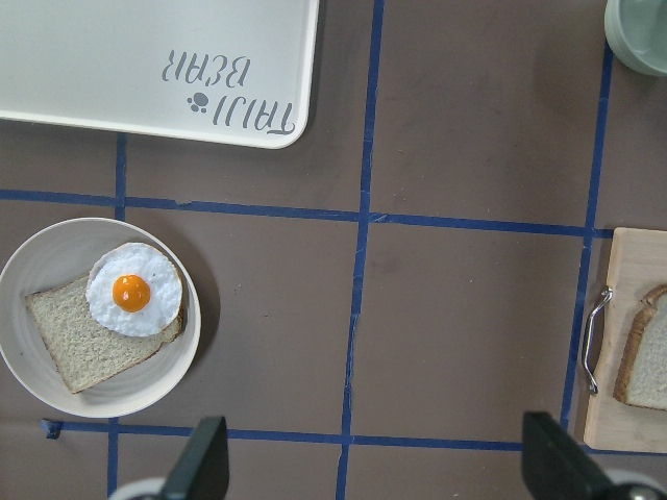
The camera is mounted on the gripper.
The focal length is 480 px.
Input: Relative to the hand, does the fried egg fall on the left or right?
Output: Left.
Input: Sideways adjustment for the bread at (x=89, y=353)?
Output: Left: 25.2 centimeters.
Input: What is the remaining forward travel for the fingers to reach the bread at (x=89, y=353)?
Output: 29.6 centimeters.
